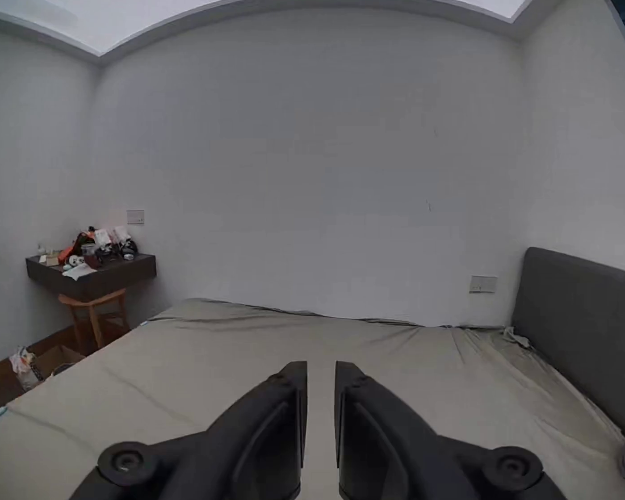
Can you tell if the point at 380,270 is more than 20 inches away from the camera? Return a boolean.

true

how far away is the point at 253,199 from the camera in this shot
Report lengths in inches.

Depth: 52.2 inches.

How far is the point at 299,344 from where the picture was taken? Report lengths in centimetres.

Looks like 104.9 centimetres.

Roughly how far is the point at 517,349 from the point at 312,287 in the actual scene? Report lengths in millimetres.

My estimate is 1150 millimetres.

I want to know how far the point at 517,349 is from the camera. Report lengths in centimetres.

94.2 centimetres or so.

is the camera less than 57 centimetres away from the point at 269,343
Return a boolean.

false

